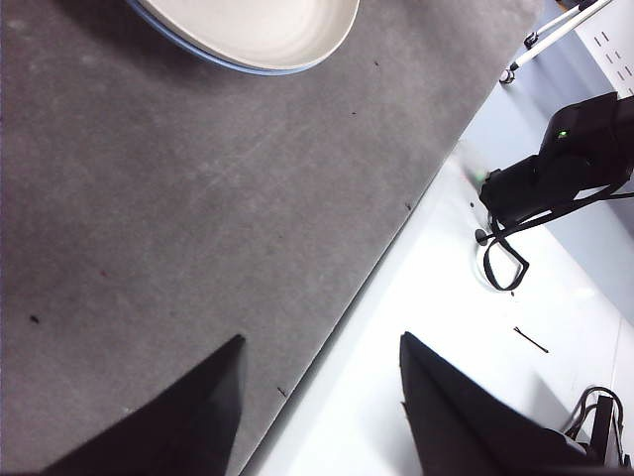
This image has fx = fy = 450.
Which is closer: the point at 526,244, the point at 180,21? The point at 180,21
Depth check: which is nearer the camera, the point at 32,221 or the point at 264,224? The point at 32,221
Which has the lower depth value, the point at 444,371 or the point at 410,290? The point at 444,371
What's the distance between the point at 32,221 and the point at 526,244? Roughly 490 mm
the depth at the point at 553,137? Roughly 400 mm
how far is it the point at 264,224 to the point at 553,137 Roughly 267 mm
